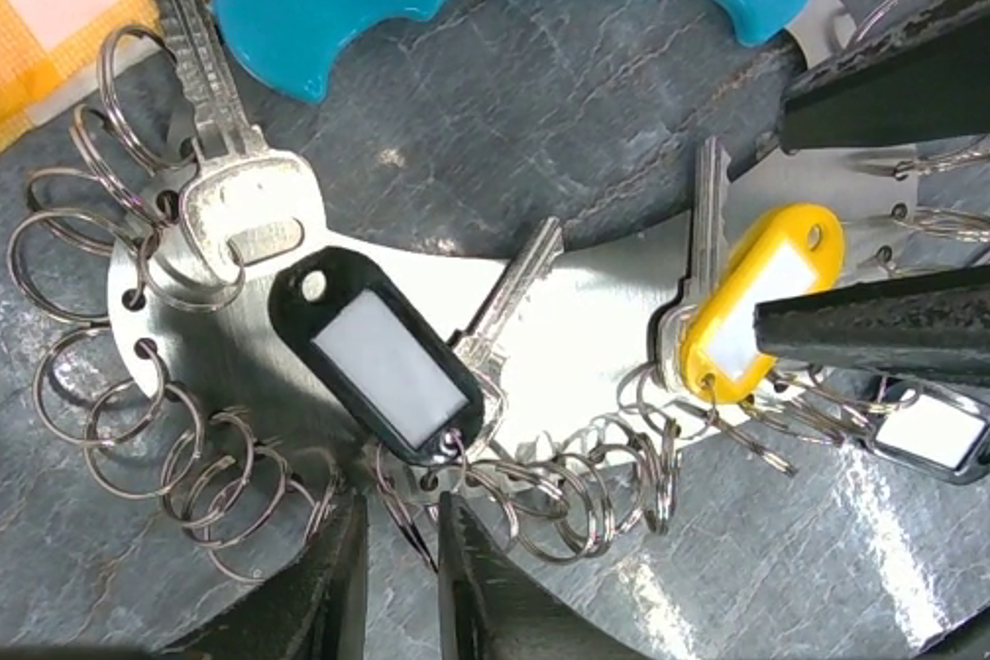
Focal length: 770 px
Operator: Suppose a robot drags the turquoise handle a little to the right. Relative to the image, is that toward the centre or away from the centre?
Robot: Toward the centre
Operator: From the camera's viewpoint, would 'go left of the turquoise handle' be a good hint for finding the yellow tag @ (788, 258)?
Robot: No
